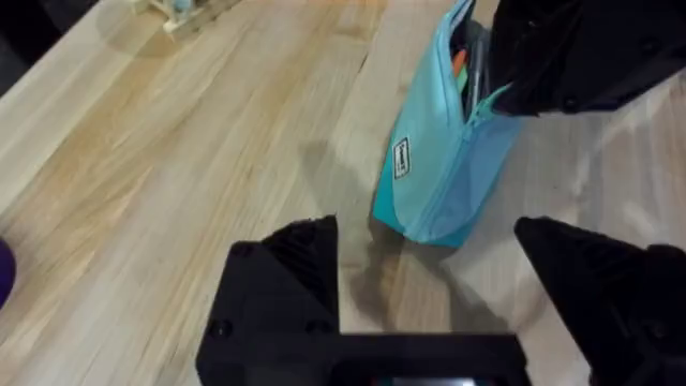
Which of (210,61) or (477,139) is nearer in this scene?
(477,139)

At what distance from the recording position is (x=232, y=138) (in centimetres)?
36.3

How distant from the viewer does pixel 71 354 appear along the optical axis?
0.268 metres

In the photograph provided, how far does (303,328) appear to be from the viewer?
0.106m

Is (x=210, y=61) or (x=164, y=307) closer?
(x=164, y=307)

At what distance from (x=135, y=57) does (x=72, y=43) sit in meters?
0.074

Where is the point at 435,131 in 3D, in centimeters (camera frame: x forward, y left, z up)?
(26.1, -6.4, 4.4)

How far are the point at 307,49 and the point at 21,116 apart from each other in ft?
0.926

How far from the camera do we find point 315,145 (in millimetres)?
363

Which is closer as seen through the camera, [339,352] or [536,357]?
[339,352]

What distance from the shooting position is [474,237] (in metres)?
0.324

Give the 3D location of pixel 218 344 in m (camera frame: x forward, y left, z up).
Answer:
(0.102, 0.032, -0.039)

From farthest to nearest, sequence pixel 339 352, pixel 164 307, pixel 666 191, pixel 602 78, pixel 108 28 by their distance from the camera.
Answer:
pixel 108 28 > pixel 666 191 > pixel 164 307 > pixel 602 78 > pixel 339 352

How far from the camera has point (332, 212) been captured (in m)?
0.329

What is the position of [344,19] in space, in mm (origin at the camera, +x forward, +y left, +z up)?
(451, -5, 204)

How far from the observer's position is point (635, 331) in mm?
107

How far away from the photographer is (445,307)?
11.57 inches

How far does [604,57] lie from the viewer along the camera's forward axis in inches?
6.30

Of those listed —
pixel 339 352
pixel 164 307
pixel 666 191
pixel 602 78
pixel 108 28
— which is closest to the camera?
pixel 339 352

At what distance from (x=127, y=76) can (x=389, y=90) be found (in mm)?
267

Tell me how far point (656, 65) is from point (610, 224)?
228 millimetres

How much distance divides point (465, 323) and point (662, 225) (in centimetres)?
20.3

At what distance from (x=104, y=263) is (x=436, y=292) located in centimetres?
25.7
